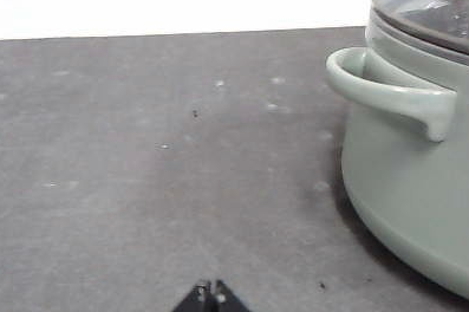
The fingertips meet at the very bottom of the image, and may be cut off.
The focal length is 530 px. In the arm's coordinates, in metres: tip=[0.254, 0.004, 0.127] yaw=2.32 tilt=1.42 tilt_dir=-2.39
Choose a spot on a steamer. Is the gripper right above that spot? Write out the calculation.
Steamer: at (467, 176)
Where the gripper would land: below the image
Error right in the image ≈ 0.115 m
Error up in the image ≈ 0.114 m
Image right, in the arm's axes = (cos(yaw), sin(yaw)) = (cos(2.32), sin(2.32)) = (-0.681, 0.732)
Image up, in the arm's axes = (-sin(yaw), cos(yaw)) = (-0.732, -0.681)
Move = error right * image right + error up * image up = 0.115 * (-0.681, 0.732) + 0.114 * (-0.732, -0.681) = (-0.162, 0.007) m
New position = tip + move = (0.254, 0.004) + (-0.162, 0.007) = (0.092, 0.011) m
Distance to move = sqrt((-0.162)^2 + 0.007^2) = 0.162 m
Lined up (within 0.02 m)? 0.162 >= 0.02, so no
